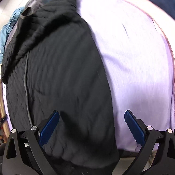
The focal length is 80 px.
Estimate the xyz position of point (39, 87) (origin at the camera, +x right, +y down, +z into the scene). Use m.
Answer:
(-0.114, 0.000, 0.173)

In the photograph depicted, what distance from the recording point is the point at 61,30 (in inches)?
6.45

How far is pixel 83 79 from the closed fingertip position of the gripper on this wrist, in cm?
5.1

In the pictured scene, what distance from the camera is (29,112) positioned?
184 millimetres

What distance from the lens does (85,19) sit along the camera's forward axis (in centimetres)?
15.7

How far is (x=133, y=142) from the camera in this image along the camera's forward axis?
11.1 cm

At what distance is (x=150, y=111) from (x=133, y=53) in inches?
4.18

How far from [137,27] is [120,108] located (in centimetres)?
16.7

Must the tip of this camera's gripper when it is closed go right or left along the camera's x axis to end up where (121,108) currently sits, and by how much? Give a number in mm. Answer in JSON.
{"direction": "right", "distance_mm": 48}

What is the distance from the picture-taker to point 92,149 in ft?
0.406

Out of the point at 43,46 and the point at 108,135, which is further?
the point at 43,46

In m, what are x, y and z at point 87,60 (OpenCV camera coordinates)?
(0.000, -0.042, 0.126)

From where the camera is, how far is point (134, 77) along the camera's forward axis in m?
0.119

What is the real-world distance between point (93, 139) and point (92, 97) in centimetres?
7.6

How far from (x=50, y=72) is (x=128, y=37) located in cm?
17.0

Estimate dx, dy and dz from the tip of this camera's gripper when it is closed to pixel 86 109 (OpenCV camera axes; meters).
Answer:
(-0.009, -0.002, 0.002)

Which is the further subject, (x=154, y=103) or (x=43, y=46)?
(x=43, y=46)

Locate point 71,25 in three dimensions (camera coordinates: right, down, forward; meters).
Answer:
(-0.039, -0.145, 0.154)

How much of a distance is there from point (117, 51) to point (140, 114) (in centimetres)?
11.6

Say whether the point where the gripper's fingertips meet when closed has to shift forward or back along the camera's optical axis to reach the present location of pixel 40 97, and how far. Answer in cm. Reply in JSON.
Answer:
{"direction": "forward", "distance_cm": 4.1}

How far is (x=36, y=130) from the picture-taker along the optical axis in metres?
0.064

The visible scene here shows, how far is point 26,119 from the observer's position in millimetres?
191

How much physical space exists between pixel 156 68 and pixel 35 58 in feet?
0.973

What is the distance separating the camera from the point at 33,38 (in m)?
0.175
